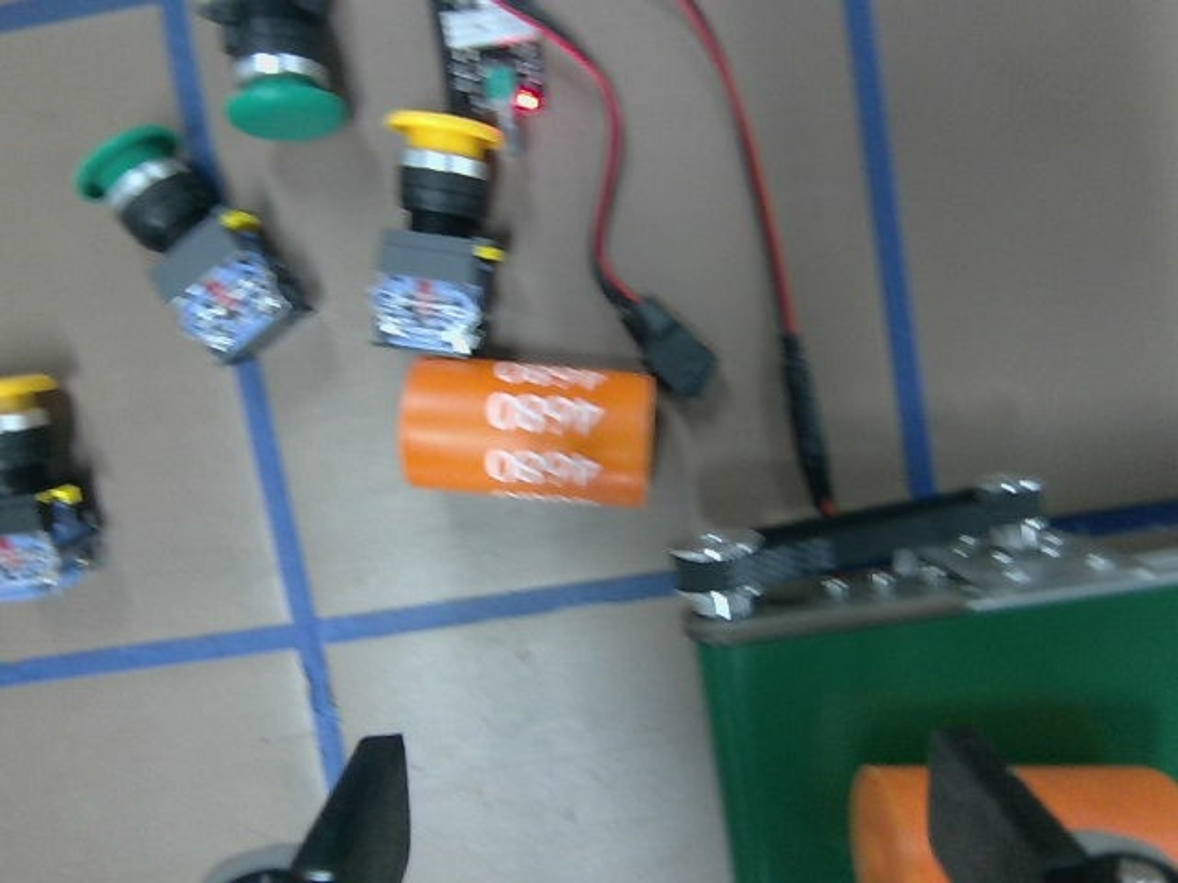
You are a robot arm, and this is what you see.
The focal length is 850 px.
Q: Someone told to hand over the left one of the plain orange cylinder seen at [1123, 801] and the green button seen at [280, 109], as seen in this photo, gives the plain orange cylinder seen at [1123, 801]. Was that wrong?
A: yes
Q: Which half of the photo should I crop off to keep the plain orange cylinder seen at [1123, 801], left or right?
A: left
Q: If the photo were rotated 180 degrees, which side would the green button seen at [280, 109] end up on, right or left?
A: right
